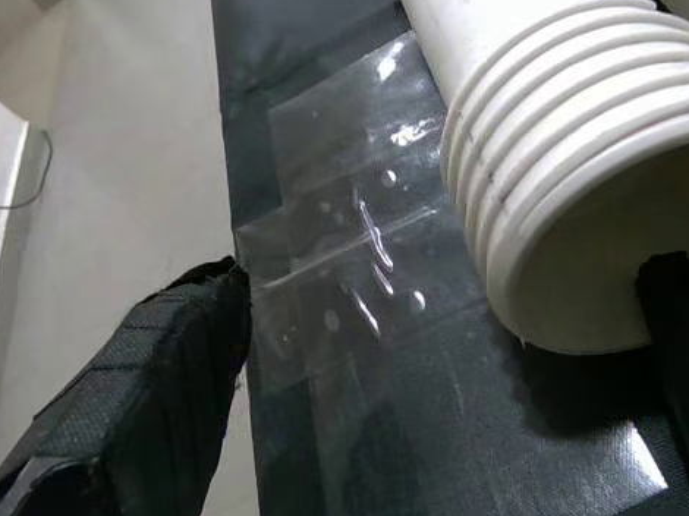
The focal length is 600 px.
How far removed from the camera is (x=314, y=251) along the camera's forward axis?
0.17 meters

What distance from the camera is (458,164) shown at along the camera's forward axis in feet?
0.31

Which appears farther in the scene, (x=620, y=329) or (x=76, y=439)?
(x=620, y=329)

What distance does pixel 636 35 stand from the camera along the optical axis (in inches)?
3.10

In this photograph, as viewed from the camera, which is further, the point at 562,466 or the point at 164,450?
the point at 562,466

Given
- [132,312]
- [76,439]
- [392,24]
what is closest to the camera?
[76,439]

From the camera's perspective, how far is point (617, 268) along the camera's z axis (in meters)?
0.09

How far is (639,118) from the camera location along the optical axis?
0.07 m

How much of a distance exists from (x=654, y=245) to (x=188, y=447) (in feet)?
0.25

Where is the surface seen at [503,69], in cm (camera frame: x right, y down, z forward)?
(2.4, -2.8, 8.6)

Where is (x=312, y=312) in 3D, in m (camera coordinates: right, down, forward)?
(-0.008, 0.014, 0.157)

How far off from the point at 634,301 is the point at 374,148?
0.10 m

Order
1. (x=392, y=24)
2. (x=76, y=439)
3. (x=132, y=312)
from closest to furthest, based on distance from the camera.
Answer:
(x=76, y=439) < (x=132, y=312) < (x=392, y=24)

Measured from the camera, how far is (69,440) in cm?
6.5

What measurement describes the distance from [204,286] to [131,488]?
3.5cm

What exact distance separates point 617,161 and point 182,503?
68 millimetres

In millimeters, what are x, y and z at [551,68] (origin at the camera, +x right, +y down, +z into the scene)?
(29, -27, 80)

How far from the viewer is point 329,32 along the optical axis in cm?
22.5

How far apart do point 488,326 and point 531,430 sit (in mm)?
25

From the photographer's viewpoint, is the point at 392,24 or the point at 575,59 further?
the point at 392,24

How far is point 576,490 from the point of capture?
0.343 ft

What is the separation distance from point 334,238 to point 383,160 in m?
0.03

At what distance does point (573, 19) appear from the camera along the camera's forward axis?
0.280ft
